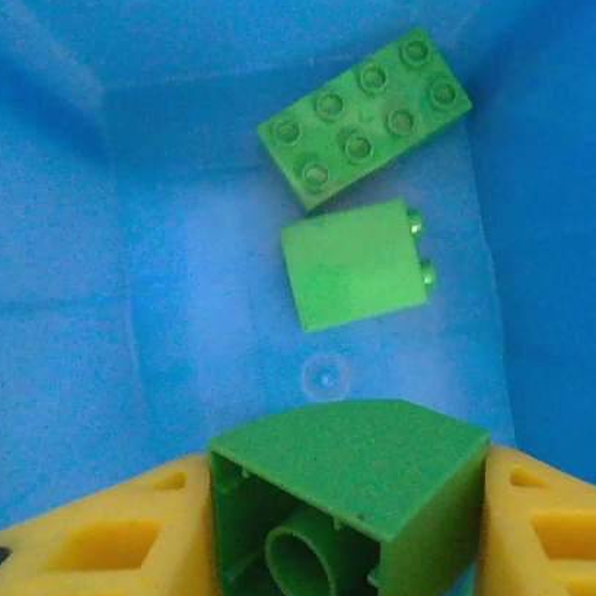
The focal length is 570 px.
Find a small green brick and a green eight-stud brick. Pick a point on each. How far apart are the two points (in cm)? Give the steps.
Small green brick: at (356, 270), depth ≈ 16.7 cm
Green eight-stud brick: at (365, 118), depth ≈ 18.1 cm
Gap across the image ≈ 4.8 cm
Depth gap = 18.1 - 16.7 = 1.4 cm
Straight-line distance = √(gap across the image² + depth gap²) = √(4.8² + 1.4²) = 5.0 cm
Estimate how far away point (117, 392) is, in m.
0.176
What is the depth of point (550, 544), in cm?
7.0
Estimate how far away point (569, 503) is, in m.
0.072
